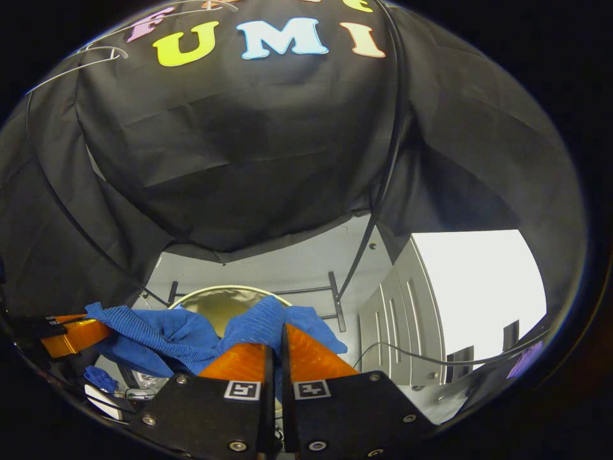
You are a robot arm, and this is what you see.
Between point (430, 328) and point (204, 250), the one that comes first in depth is point (430, 328).
Looking at point (198, 223) and point (298, 130), what sits nearer the lens is point (298, 130).
The nearer to the camera, of point (329, 360) and point (146, 229), is point (329, 360).
Relative to the camera, point (384, 126) sits at a depth of 88.7 centimetres.
Taking depth into account, point (384, 126) and point (146, 229) are 147.7 centimetres apart.
